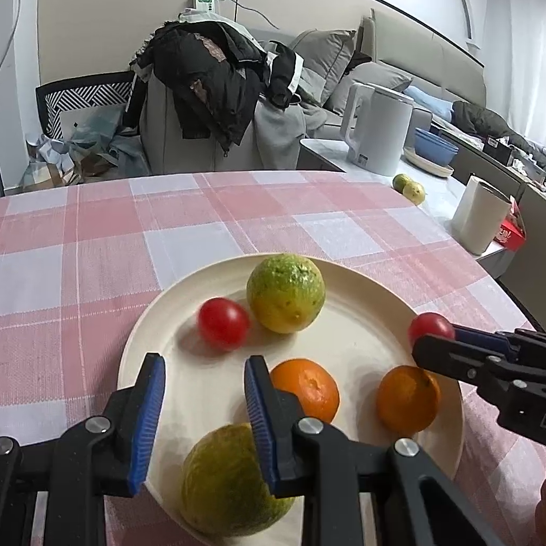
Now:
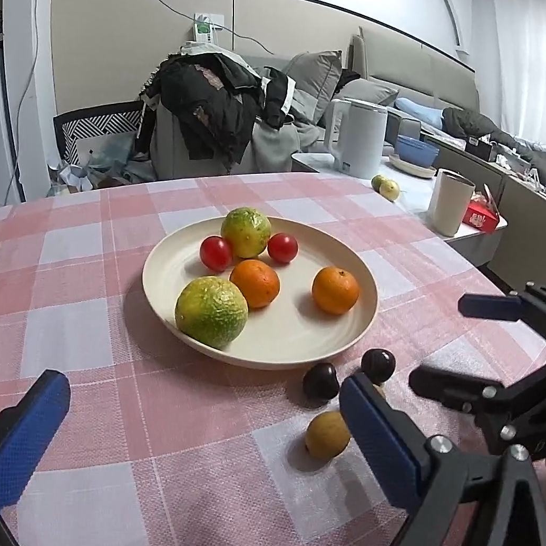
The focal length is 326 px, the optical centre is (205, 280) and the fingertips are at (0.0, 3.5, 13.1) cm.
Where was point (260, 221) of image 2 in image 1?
[317, 288]
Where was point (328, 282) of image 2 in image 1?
[404, 393]
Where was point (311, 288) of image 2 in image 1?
[375, 391]
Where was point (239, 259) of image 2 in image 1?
[266, 333]
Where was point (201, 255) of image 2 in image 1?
[199, 323]
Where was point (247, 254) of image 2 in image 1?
[284, 330]
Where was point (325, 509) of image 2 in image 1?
out of view
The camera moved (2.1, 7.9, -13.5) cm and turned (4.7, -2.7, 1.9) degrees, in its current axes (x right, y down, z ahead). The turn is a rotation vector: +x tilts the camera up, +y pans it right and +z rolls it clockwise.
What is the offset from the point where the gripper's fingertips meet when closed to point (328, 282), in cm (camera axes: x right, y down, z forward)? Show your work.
Same point in image 1: (404, 393)
Lens distortion: too large to triangulate
Depth ~ 28.8 cm
Right of the camera ~ 11.5 cm
Down from the camera ~ 0.1 cm
From the fingertips = (right, down, depth) - fingertips = (11.5, 0.1, 28.8) - (0.0, 3.5, 13.1) = (11.5, -3.4, 15.7) cm
Would closing now pinch that exact spot? no
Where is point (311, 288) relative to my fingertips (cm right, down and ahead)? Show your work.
Same point in image 1: (375, 391)
Lens distortion: too large to triangulate
Depth ~ 30.5 cm
Right of the camera ~ 10.4 cm
Down from the camera ~ 0.7 cm
From the fingertips = (right, down, depth) - fingertips = (10.4, 0.7, 30.5) - (0.0, 3.5, 13.1) = (10.4, -2.8, 17.4) cm
Would closing now pinch that exact spot? no
